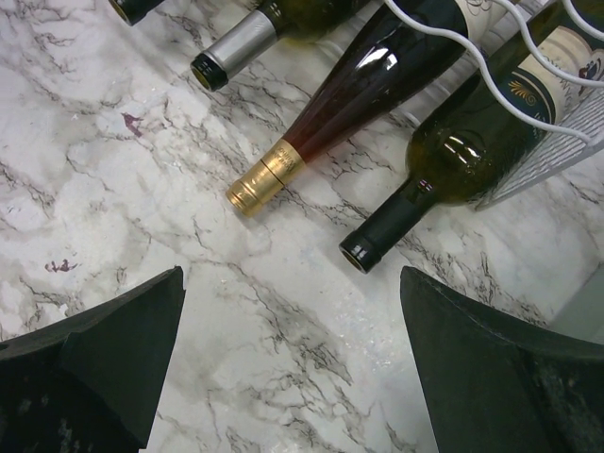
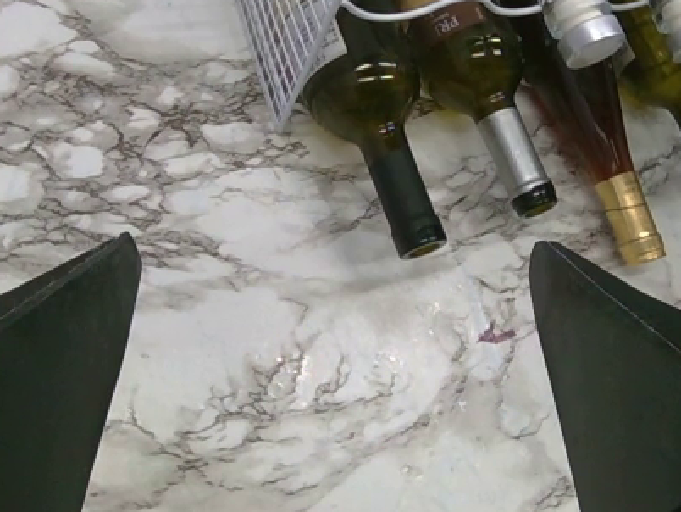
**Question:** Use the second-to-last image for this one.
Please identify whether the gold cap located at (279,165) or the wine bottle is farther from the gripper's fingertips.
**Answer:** The wine bottle.

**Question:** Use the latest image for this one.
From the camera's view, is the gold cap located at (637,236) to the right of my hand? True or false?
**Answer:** True.

